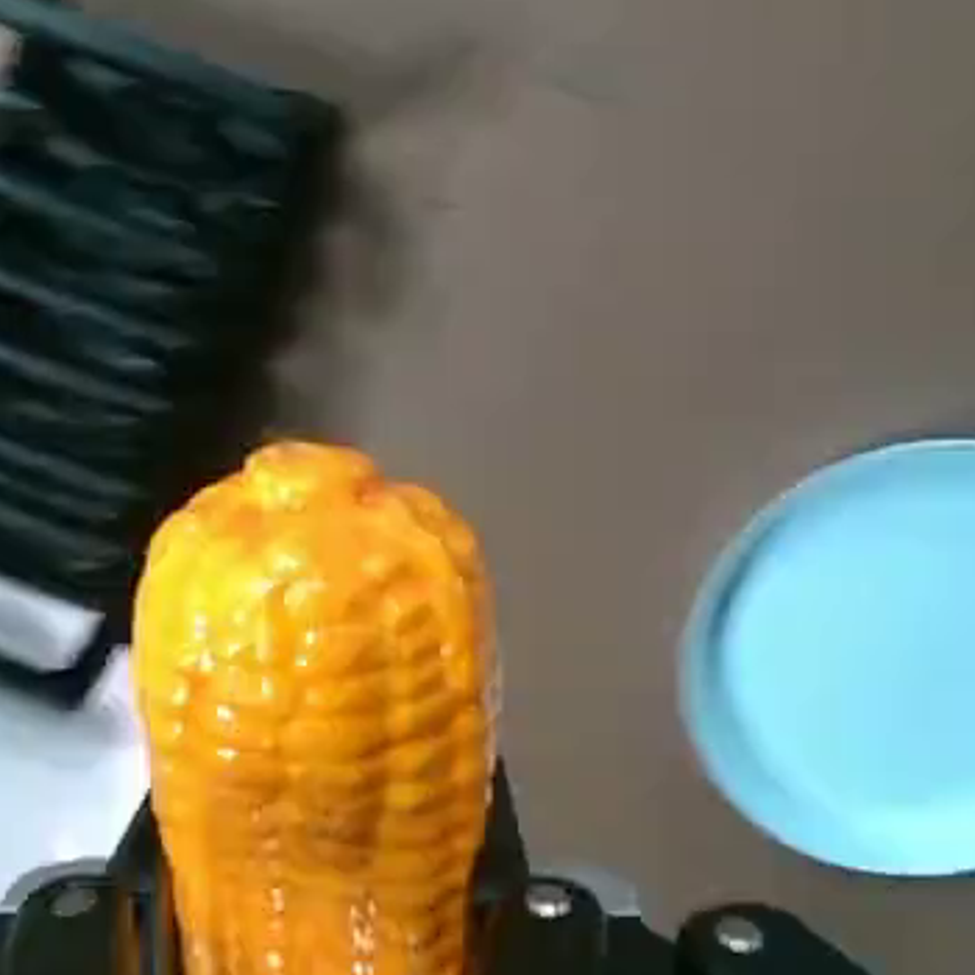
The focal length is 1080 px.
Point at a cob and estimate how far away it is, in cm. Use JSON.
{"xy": [321, 700], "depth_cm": 10.8}
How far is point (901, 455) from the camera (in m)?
0.402
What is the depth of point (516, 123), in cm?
38.7
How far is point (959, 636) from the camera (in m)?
0.422
